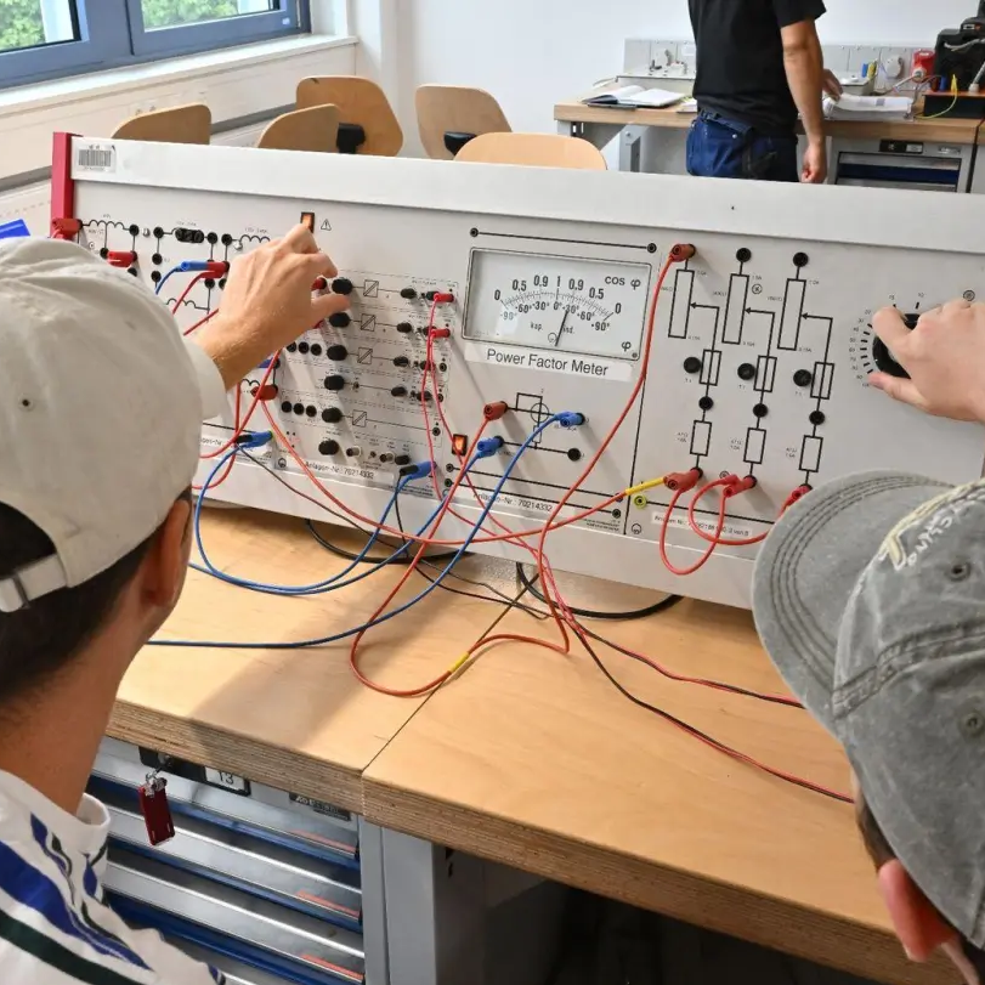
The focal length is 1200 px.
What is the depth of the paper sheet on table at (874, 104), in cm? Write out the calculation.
Opposite edges: (824, 105), (913, 106)
Actual size ≈ 27.9 cm
Apparent size = √((913 - 824)² + (106 - 105)²) = 89 px
Depth = focal length × actual size / apparent size = 1200 × 27.9 / 89 = 376.2 cm
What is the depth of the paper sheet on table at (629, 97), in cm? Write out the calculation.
Opposite edges: (590, 96), (683, 99)
Actual size ≈ 32.4 cm
Apparent size = √((683 - 590)² + (99 - 96)²) = 93 px
Depth = focal length × actual size / apparent size = 1200 × 32.4 / 93 = 418.1 cm
